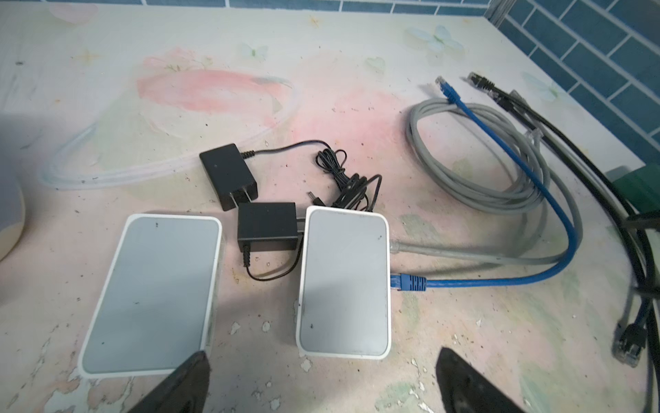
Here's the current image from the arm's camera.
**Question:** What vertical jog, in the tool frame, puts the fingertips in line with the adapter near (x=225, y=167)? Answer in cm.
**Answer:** 3.7 cm up.

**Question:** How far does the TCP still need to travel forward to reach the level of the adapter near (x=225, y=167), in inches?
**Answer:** Approx. 6.0 in.

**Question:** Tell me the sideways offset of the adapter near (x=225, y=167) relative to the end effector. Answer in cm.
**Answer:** 8.5 cm left.

